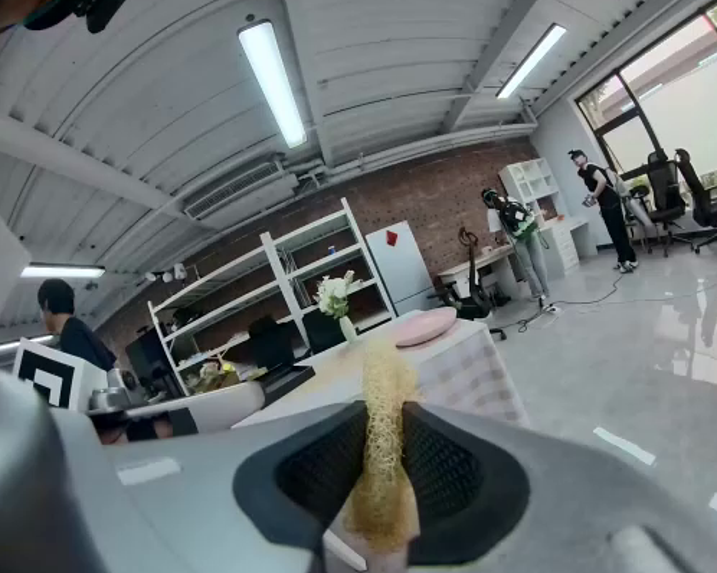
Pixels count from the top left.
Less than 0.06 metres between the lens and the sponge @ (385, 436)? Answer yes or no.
no
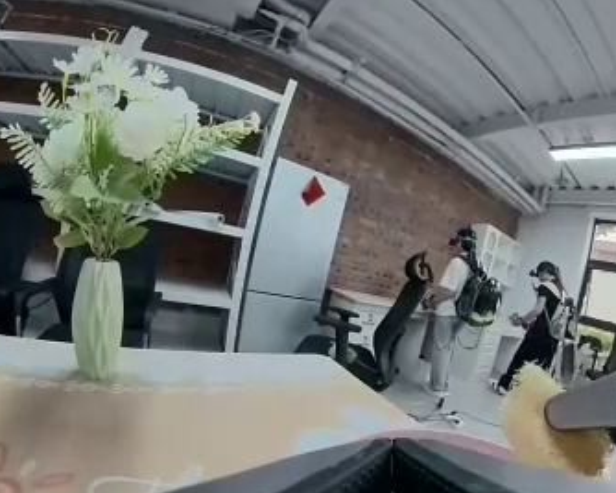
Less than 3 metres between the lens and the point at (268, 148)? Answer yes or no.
yes
